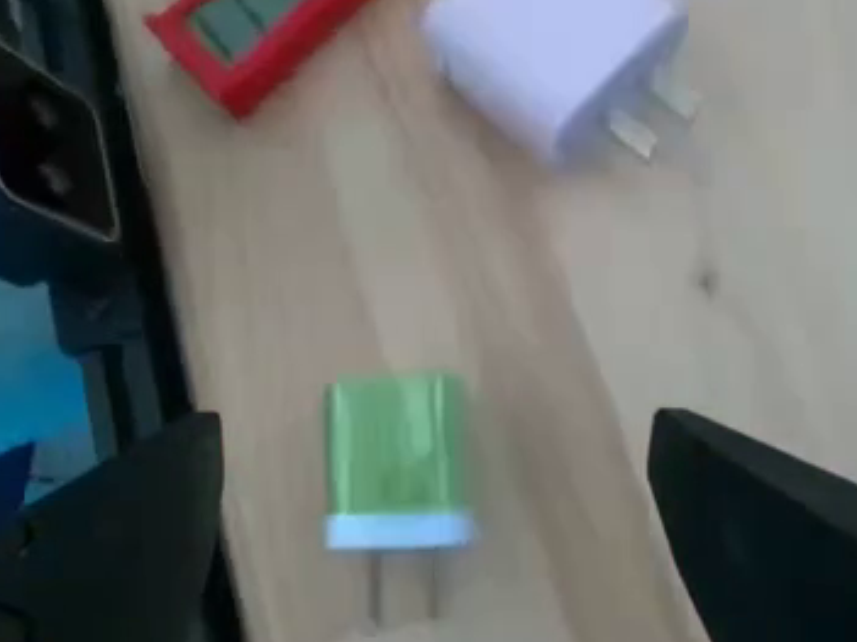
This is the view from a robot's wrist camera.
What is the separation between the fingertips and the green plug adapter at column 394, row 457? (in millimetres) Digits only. 53
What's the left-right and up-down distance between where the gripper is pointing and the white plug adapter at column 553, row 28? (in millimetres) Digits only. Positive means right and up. +28, +52
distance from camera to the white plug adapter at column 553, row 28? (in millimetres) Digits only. 171
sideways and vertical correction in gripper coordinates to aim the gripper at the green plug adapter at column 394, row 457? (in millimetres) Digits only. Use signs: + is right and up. -6, -28
